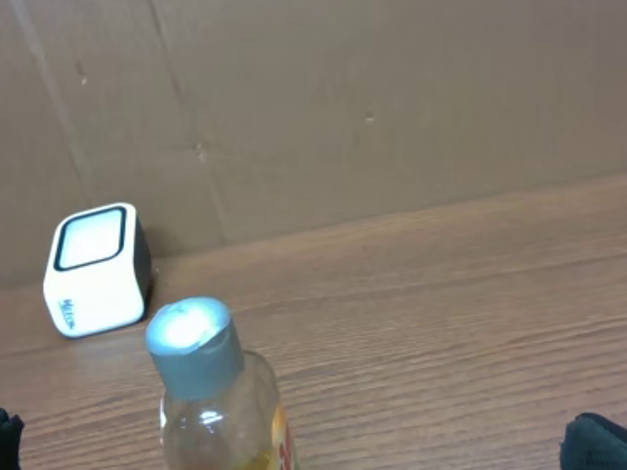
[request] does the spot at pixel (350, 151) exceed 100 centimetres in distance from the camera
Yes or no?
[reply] No
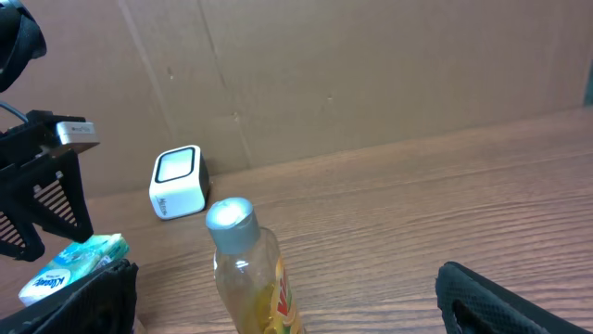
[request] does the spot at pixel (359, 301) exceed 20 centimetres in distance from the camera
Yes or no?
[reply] Yes
